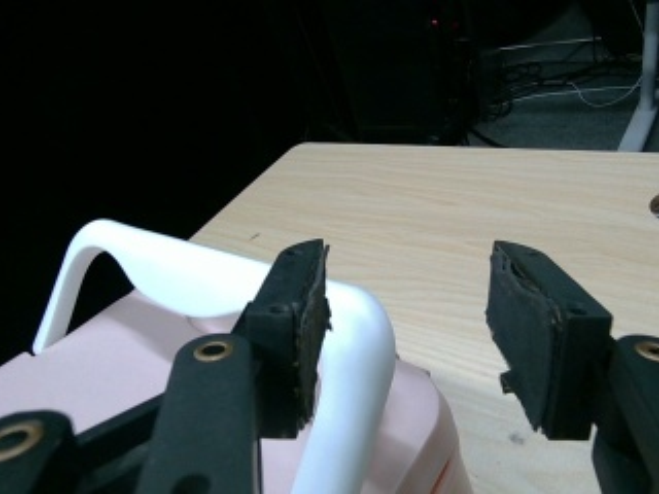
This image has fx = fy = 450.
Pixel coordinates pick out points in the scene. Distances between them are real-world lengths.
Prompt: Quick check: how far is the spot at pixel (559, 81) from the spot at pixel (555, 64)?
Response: The real-world distance between the spot at pixel (559, 81) and the spot at pixel (555, 64) is approximately 0.19 metres.

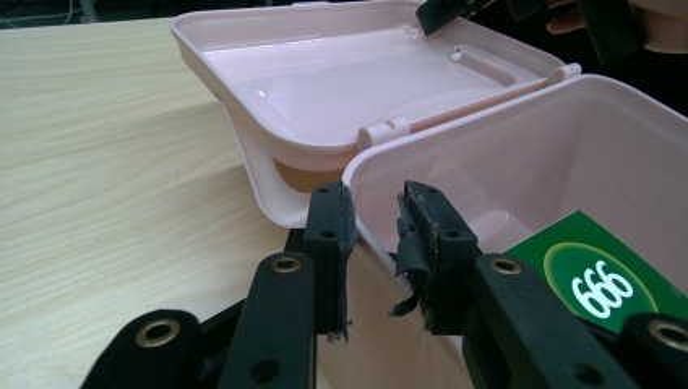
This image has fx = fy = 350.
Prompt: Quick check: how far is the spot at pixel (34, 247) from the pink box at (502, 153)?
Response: The real-world distance between the spot at pixel (34, 247) and the pink box at (502, 153) is approximately 0.28 metres.

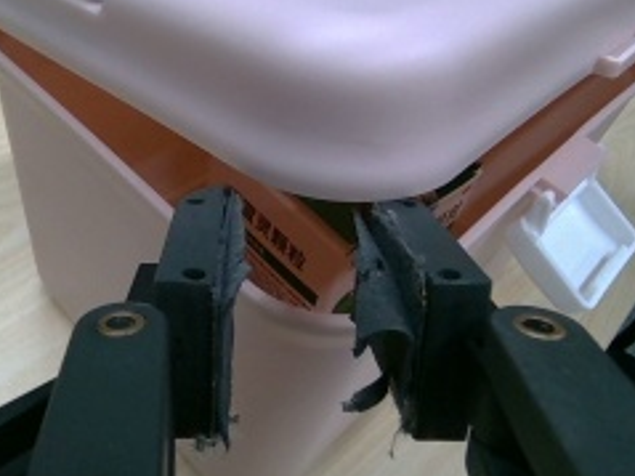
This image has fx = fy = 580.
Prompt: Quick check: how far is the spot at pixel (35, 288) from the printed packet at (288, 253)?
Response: The real-world distance between the spot at pixel (35, 288) and the printed packet at (288, 253) is approximately 0.12 metres.

